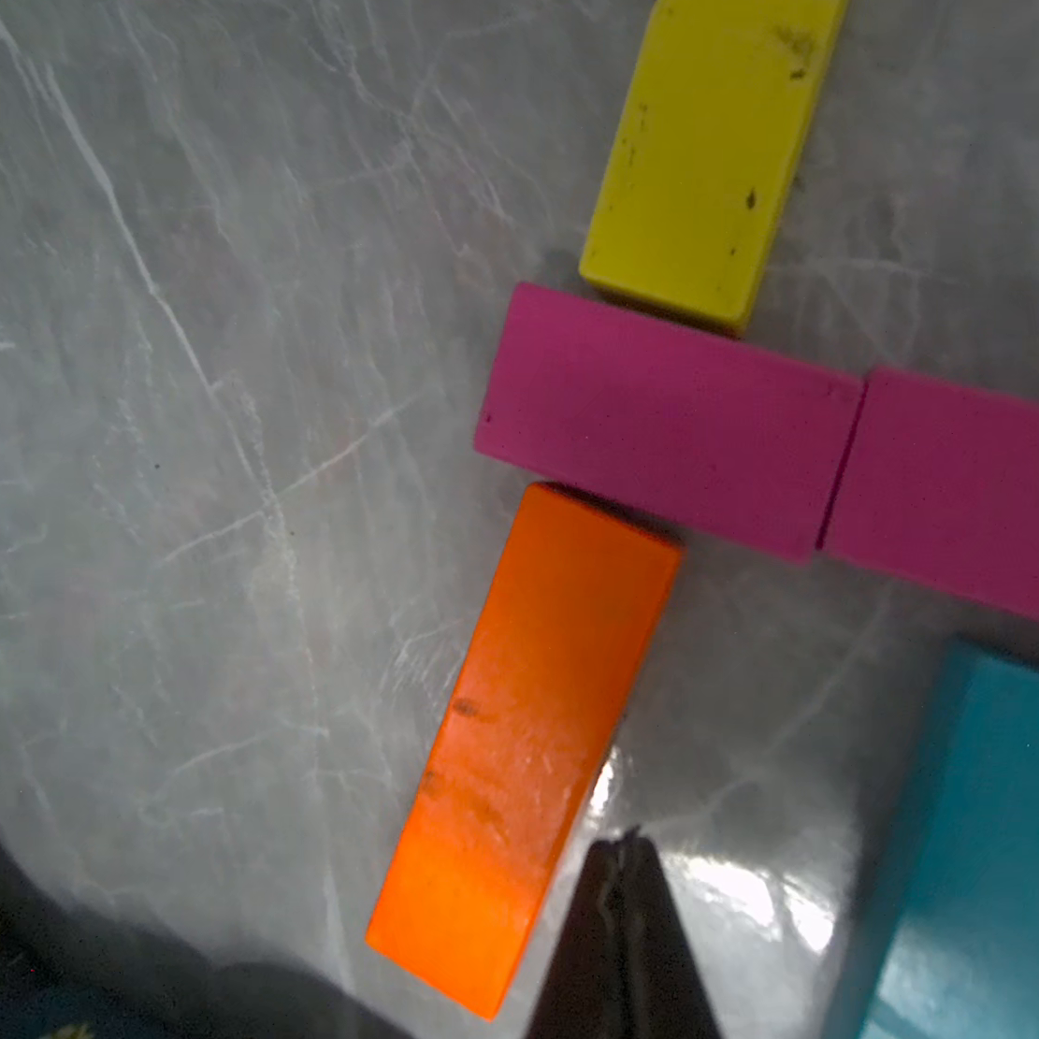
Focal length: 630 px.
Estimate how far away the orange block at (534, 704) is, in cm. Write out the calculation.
Physical size ≈ 8.8 cm
Opposite edges: (425, 982), (609, 514)
Apparent size = √((609 - 425)² + (982 - 514)²) = 503 px
Depth = focal length × physical size / apparent size = 630 × 8.8 / 503 = 11.0 cm
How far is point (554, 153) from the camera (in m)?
0.119
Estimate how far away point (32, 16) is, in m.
0.144
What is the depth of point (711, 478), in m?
0.101
